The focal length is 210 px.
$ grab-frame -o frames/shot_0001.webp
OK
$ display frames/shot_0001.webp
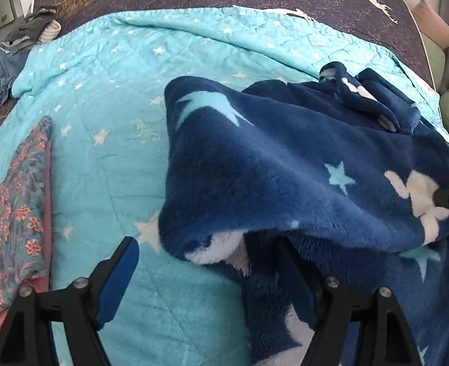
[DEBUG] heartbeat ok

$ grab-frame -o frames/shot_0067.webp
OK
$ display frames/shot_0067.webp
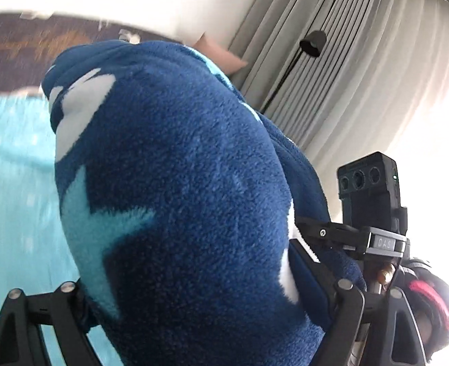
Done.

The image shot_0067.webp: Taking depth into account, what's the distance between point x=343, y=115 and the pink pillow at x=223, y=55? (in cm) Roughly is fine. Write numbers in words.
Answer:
seventy-eight centimetres
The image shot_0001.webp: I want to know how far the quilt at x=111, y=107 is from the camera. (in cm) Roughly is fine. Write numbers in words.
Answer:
twenty-five centimetres
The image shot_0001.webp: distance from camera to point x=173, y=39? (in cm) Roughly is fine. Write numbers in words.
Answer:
forty-three centimetres
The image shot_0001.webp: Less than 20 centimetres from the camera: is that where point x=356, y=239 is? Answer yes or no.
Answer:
yes
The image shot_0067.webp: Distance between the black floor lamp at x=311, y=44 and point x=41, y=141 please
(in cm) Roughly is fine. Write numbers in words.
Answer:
one hundred seventeen centimetres
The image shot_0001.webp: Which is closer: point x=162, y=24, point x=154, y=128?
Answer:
point x=154, y=128
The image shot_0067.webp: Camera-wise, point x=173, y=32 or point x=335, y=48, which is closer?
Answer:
point x=335, y=48
